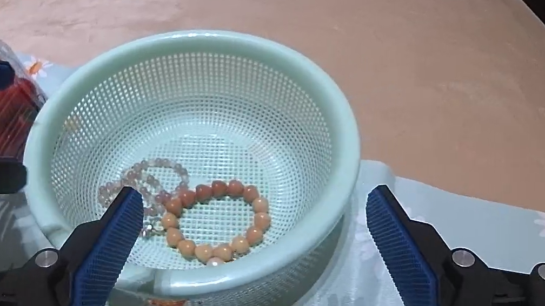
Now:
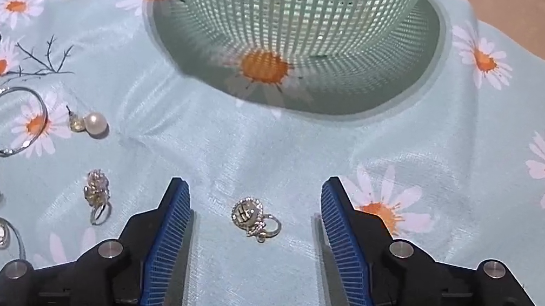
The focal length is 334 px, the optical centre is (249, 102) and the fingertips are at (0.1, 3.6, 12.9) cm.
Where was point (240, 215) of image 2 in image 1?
out of view
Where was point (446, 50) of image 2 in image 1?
[347, 245]
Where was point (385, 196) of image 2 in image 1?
out of view
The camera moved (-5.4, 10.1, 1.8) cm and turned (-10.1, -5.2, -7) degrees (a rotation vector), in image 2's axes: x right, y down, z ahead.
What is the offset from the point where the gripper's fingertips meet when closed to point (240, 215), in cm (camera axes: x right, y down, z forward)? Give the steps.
In image 1: out of view, so can't triangulate
Depth by eye ≈ 13.2 cm
Right of the camera ≈ -0.4 cm
Down from the camera ≈ 4.7 cm
From the fingertips = (right, down, depth) - fingertips = (-0.4, 4.7, 13.2) - (0.1, 3.6, 12.9) = (-0.5, 1.1, 0.3) cm
Would closing now pinch that exact spot? maybe
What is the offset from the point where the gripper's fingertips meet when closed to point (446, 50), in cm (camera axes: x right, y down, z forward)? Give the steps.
In image 1: (347, 245)
Lens distortion: too large to triangulate
Depth by eye ≈ 19.1 cm
Right of the camera ≈ 13.0 cm
Down from the camera ≈ -3.5 cm
From the fingertips = (right, down, depth) - fingertips = (13.0, -3.5, 19.1) - (0.1, 3.6, 12.9) = (12.9, -7.1, 6.2) cm
Would closing now pinch that exact spot? no
